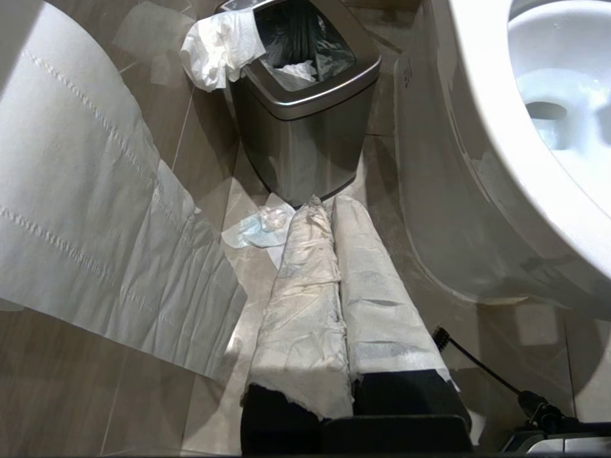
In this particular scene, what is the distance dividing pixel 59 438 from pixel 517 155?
0.446 m

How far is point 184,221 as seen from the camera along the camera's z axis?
269mm

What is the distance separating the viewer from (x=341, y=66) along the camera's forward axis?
2.032ft

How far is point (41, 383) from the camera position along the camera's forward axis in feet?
0.971

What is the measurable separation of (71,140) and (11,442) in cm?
24.4

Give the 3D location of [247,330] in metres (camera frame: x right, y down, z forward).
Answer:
(-0.101, 0.175, 0.709)

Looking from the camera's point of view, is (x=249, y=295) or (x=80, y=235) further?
(x=249, y=295)

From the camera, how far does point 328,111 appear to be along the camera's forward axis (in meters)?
0.562

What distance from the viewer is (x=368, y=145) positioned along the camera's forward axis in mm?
882

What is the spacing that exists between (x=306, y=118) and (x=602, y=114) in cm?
39.5

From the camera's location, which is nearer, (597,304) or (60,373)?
(60,373)

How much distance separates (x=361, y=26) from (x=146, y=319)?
1.690 feet

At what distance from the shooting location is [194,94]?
57.2 centimetres

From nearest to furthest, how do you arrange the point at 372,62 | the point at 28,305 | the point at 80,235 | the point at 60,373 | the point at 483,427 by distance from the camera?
the point at 28,305, the point at 80,235, the point at 60,373, the point at 372,62, the point at 483,427

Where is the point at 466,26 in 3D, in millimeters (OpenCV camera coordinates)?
(158, -200, 418)

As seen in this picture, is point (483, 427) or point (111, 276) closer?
point (111, 276)

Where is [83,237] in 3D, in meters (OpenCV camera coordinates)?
(-0.089, 0.003, 0.162)

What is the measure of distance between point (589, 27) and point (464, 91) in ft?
0.850

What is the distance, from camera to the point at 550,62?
22.19 inches

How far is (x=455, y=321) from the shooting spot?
2.402 ft

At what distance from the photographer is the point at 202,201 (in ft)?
2.136

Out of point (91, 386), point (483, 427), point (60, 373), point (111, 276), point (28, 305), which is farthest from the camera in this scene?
point (483, 427)

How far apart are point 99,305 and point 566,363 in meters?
0.770
